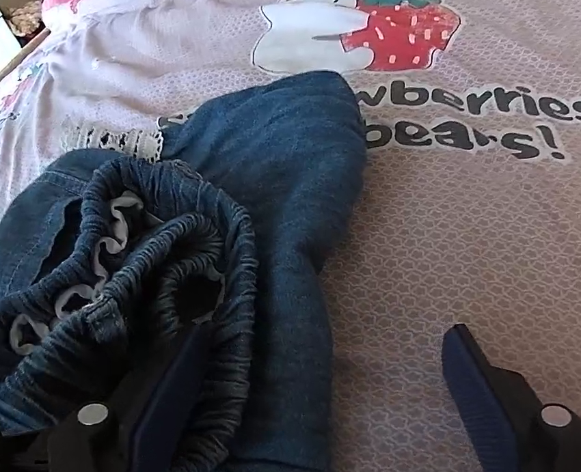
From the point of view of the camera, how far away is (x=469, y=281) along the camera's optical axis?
131mm

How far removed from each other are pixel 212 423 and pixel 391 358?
58 mm

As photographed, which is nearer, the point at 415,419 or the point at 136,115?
the point at 415,419

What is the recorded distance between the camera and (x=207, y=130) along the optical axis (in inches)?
6.91

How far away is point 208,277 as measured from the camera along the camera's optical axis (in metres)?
0.125

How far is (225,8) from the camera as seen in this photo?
14.07 inches

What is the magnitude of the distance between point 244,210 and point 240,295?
0.027m

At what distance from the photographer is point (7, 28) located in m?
1.312

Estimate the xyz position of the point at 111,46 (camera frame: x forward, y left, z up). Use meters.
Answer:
(0.433, 0.219, 0.223)

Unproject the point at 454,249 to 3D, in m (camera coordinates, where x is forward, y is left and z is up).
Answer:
(0.140, -0.058, -0.005)

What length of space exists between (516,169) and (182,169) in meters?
0.128

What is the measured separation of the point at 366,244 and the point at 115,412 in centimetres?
10.8

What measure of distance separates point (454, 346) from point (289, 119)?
0.102 meters

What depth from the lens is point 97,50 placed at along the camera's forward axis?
44.6 centimetres

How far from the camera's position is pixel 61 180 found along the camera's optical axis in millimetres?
178

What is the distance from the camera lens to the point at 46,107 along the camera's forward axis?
404 millimetres

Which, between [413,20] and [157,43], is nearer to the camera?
[413,20]

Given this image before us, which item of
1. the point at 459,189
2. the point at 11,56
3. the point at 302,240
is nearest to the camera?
the point at 302,240

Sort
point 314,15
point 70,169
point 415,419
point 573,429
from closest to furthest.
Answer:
point 573,429, point 415,419, point 70,169, point 314,15

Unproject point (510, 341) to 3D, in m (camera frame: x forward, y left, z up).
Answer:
(0.113, -0.067, -0.033)

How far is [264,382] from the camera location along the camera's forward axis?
112mm

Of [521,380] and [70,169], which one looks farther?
[70,169]

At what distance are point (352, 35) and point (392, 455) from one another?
24.1 cm
